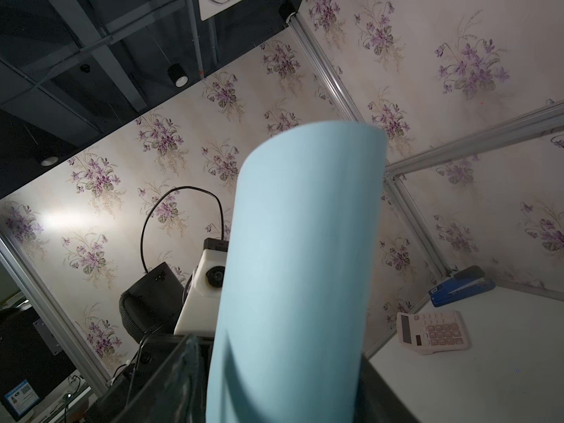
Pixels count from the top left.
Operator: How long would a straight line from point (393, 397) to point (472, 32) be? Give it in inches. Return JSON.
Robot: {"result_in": 25.3}
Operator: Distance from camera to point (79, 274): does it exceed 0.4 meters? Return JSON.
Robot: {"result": true}
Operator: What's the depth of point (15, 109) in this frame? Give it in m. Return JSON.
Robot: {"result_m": 1.905}
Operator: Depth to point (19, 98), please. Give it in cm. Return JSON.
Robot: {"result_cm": 186.7}
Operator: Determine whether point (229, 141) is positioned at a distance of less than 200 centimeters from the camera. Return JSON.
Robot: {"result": true}
